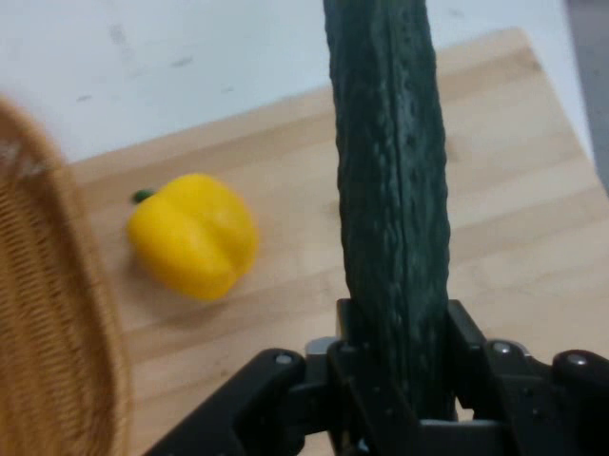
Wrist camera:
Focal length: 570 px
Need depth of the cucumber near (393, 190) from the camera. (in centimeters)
In camera coordinates, the cucumber near (393, 190) has a depth of 15.4 centimeters.
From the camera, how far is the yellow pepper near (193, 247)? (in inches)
The z-distance from the camera to the yellow pepper near (193, 247) is 13.9 inches.
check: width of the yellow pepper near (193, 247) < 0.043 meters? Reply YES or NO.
NO
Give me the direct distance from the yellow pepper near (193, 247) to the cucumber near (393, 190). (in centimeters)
The straight-line distance between the yellow pepper near (193, 247) and the cucumber near (393, 190) is 22.0 centimeters.
